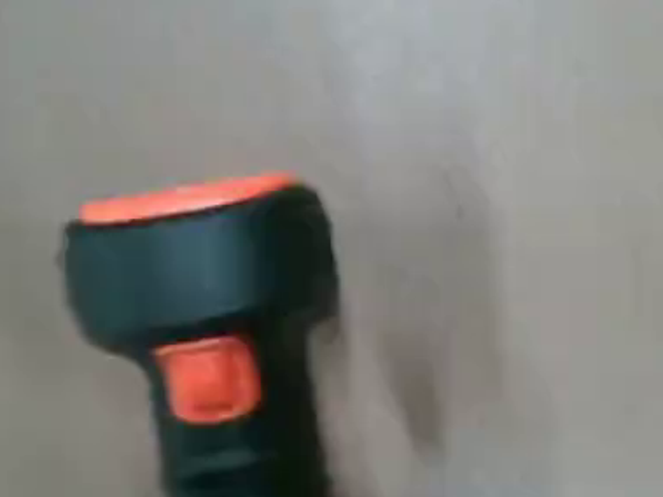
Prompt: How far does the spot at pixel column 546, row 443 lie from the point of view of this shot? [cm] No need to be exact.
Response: 18 centimetres

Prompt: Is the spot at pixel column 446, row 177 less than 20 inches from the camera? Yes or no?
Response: yes

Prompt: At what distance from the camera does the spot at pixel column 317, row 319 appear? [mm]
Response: 182 millimetres

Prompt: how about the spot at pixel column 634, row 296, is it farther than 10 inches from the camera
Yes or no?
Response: no

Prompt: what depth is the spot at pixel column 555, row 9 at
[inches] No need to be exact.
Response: 7 inches

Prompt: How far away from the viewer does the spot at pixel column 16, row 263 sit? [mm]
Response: 188 millimetres

